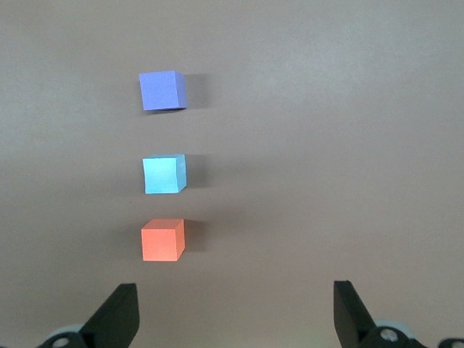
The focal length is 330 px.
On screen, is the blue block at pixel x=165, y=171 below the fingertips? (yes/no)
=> no
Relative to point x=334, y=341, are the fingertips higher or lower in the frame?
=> higher
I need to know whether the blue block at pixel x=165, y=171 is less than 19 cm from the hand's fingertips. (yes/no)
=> no
